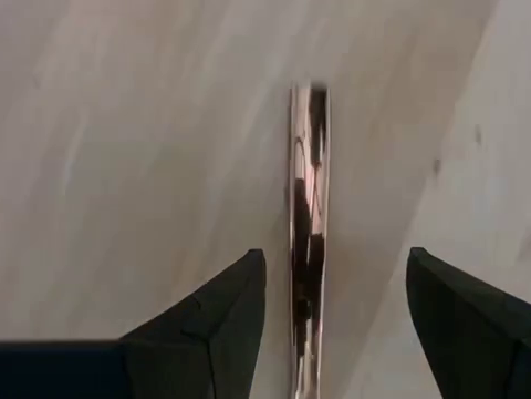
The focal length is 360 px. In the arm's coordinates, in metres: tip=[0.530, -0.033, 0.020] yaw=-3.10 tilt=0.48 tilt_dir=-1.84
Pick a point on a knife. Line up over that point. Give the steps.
Knife: at (308, 222)
Spot straight below the gripper: (318, 258)
Gap right in the image ≈ -0.003 m
Gap up in the image ≈ 0.013 m
Image right, in the arm's axes = (cos(yaw), sin(yaw)) = (cos(-3.10), sin(-3.10)) = (-0.999, -0.042)
Image up, in the arm's axes = (-sin(yaw), cos(yaw)) = (0.042, -0.999)
Move = gap right · image right + gap up · image up = -0.003 · (-0.999, -0.042) + 0.013 · (0.042, -0.999) = (0.004, -0.013) m
Goal = tip + move = (0.530, -0.033) + (0.004, -0.013) = (0.534, -0.046) m
Distance to move = √(0.004² + (-0.013)²) = 0.014 m
Lined up before the move (within 0.02 m)? 0.014 < 0.02, so yes
